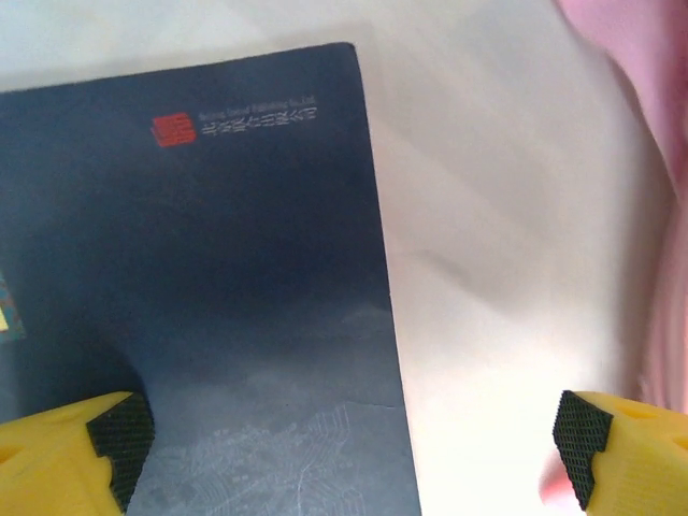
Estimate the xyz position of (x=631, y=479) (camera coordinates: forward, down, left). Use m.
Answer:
(0.071, 0.038, -0.049)

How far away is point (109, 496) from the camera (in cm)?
8.1

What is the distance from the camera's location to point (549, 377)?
11.8 centimetres

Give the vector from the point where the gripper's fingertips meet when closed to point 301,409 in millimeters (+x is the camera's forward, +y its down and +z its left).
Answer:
(11, 3, 12)

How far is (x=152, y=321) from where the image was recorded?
0.094 metres

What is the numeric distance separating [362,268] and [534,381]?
0.199ft

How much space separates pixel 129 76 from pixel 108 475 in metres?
0.079

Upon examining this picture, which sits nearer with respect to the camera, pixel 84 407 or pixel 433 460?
pixel 84 407

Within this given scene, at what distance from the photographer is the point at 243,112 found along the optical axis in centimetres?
8.9

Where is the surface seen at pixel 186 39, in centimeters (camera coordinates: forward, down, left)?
(8.5, -4.4, 3.2)

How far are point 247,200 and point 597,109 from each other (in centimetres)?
8.9

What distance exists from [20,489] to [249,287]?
51 millimetres

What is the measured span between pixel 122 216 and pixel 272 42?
49 millimetres

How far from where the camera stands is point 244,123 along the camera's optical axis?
9.0 centimetres

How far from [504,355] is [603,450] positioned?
0.037 m

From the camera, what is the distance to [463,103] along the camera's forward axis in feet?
0.322

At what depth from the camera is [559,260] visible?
0.365 feet

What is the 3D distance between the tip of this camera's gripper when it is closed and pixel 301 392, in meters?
0.016

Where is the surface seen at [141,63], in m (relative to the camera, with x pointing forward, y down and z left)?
(0.084, -0.039, 0.041)

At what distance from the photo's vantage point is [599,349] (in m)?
0.119

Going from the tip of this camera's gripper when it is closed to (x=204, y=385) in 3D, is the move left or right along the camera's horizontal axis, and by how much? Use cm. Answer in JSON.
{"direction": "left", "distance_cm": 3.4}

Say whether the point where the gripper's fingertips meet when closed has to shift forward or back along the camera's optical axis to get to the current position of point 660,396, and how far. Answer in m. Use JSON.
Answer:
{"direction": "forward", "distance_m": 0.027}

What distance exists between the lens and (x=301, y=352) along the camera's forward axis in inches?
4.01
